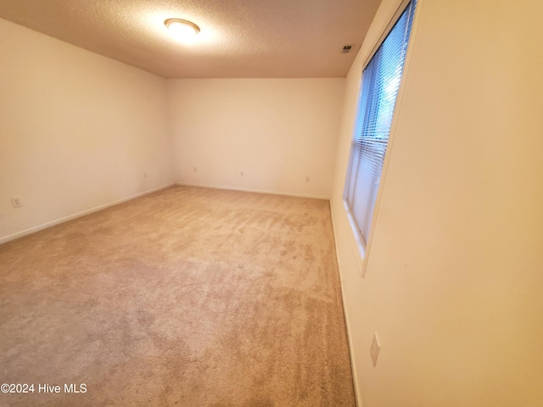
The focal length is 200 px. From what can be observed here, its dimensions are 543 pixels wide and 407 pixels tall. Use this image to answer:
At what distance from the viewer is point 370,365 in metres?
0.97

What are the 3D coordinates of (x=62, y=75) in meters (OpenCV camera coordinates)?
(-2.85, -1.74, 2.75)

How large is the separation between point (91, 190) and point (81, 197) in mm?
169

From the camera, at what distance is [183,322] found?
1.50 metres

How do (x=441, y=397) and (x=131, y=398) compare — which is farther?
(x=131, y=398)

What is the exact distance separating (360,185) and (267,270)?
1.26 m

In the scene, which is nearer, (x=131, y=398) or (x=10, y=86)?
(x=131, y=398)

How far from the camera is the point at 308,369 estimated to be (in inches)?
48.2

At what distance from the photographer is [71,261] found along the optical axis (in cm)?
211

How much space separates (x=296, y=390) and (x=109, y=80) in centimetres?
473

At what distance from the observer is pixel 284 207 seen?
4.00 m

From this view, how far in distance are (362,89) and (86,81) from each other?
12.8ft

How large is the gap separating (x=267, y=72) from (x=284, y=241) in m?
3.13

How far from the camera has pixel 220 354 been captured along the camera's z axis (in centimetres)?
129

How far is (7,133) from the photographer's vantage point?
2.34 m

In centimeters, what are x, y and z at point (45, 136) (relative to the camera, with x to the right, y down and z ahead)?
(-298, -88, 266)

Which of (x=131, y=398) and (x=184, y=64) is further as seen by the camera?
(x=184, y=64)

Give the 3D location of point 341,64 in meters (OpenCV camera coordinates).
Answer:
(1.07, -2.14, 3.09)

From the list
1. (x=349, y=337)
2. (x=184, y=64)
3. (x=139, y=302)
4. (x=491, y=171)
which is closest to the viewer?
(x=491, y=171)

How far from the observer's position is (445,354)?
48 centimetres

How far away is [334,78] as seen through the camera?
12.8 ft

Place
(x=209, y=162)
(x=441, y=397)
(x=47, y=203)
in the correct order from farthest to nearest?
(x=209, y=162), (x=47, y=203), (x=441, y=397)

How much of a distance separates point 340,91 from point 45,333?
16.2ft
